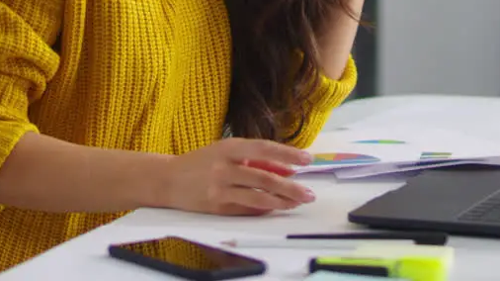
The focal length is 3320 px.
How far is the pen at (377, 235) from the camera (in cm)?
304.3
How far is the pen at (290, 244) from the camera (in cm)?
302.1
